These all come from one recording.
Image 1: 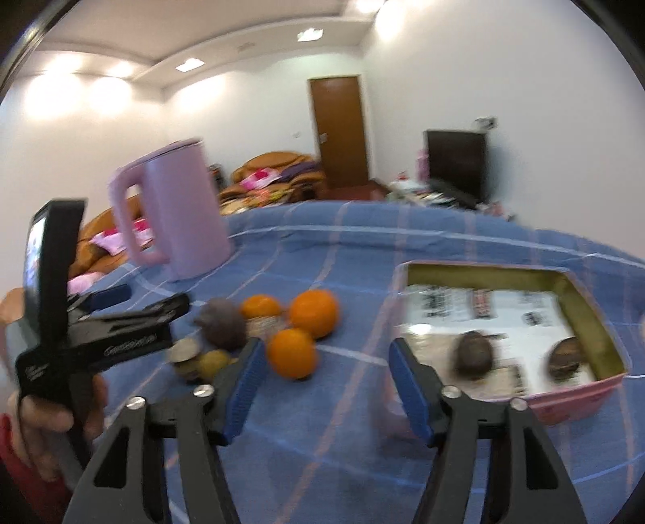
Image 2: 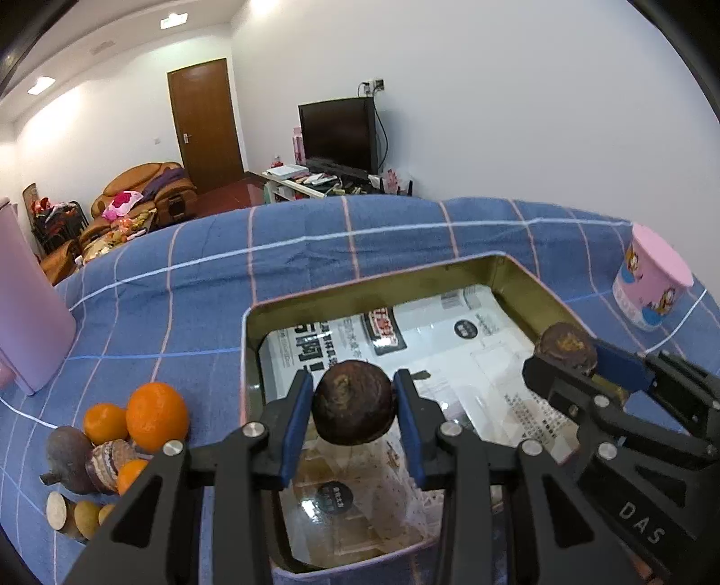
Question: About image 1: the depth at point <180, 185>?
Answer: 30.4 centimeters

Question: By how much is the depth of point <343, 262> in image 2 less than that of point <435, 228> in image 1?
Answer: 5.6 centimeters

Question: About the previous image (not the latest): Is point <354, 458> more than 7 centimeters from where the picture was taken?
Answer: yes

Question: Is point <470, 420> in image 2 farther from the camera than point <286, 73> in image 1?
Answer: no

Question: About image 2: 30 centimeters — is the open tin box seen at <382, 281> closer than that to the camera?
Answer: yes

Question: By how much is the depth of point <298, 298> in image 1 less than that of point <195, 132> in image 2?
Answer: 266.1 centimeters

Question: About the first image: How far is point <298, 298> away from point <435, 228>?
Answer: 19.0 centimeters

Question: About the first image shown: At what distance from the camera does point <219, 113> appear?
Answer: 332.4 centimeters

